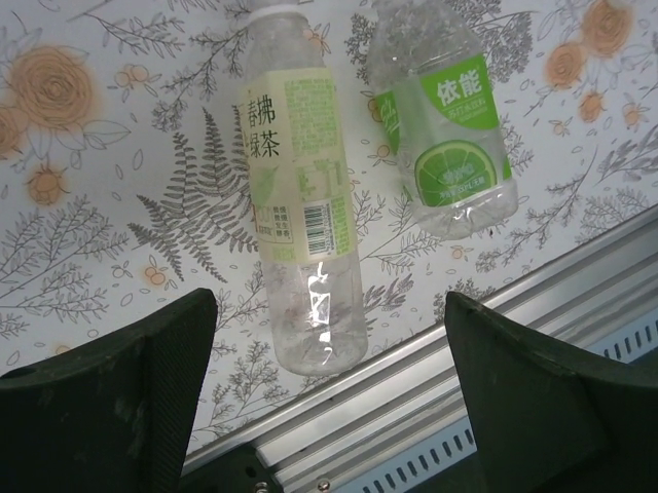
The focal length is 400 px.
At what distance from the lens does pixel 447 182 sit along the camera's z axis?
0.228 meters

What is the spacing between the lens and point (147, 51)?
23.2cm

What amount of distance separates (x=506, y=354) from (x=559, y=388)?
0.074 feet

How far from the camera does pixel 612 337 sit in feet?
1.157

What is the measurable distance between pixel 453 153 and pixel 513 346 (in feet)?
0.511

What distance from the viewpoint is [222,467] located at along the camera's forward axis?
30.0cm

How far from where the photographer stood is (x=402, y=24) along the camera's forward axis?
0.736ft

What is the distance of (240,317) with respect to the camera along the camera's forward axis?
0.281 meters

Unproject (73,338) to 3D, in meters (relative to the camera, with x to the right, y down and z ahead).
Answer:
(-0.165, 0.060, 0.262)

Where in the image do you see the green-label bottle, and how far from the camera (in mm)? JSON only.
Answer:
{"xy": [453, 144], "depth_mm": 222}

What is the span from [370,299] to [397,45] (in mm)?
168

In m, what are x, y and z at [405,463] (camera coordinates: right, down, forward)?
(0.069, 0.184, 0.340)

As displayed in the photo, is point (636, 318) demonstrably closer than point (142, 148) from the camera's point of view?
No

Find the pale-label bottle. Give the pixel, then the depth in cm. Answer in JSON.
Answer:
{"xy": [303, 195], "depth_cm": 20.6}

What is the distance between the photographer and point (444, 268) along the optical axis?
30.4cm

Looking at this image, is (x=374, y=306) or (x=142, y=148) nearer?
(x=142, y=148)

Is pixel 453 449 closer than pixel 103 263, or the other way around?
pixel 103 263

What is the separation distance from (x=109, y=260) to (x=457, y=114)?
228 mm

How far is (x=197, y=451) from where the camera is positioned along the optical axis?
0.300 m
